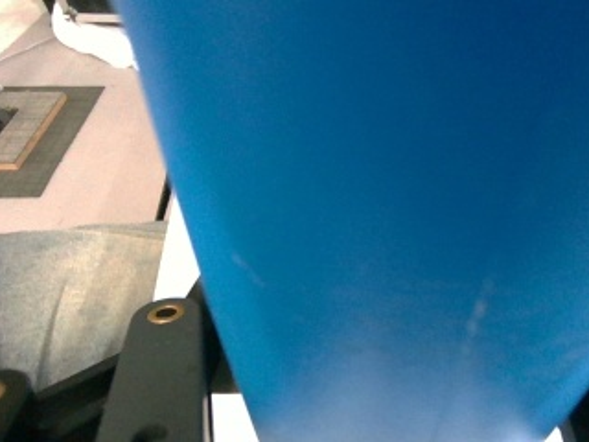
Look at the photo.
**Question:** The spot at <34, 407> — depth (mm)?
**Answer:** About 66 mm.

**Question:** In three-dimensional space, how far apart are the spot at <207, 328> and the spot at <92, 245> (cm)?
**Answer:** 36.6 cm

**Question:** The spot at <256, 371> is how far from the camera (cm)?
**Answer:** Close to 6.9 cm.

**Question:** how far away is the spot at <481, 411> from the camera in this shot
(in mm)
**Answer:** 65 mm.

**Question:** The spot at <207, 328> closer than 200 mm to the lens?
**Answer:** Yes

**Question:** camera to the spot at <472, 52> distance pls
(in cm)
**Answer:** Somewhere near 3.2 cm.

